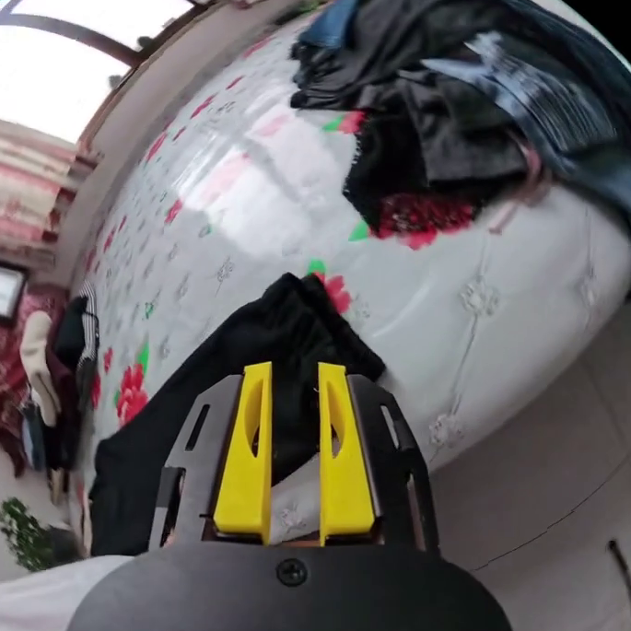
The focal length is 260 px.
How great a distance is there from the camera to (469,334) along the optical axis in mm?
189

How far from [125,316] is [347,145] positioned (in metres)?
0.62

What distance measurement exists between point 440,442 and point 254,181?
0.45 meters

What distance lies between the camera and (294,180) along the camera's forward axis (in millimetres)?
359

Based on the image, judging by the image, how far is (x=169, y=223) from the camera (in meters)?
0.56

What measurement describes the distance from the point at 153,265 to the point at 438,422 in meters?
0.62

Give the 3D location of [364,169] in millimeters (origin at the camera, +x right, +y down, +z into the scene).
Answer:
(56, -163, 271)

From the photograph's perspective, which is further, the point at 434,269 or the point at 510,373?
the point at 434,269

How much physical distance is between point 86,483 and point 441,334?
3.652ft

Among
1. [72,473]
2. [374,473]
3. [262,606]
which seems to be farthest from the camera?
[72,473]

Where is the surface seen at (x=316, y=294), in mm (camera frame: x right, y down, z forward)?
(1, -21, 263)

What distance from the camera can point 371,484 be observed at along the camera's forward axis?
62 mm

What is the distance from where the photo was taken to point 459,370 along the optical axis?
185mm

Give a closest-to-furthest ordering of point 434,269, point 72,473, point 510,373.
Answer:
point 510,373
point 434,269
point 72,473

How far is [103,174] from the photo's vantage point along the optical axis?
44.58 inches

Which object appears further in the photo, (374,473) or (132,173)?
(132,173)

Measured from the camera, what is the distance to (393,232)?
253 millimetres

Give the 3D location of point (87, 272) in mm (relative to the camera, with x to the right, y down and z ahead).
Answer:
(-1207, -310, 1082)

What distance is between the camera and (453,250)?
0.713 feet

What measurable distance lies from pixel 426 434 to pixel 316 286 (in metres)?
0.17

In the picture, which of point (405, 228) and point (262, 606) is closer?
point (262, 606)

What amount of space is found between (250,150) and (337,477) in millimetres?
564

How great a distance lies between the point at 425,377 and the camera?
196 mm
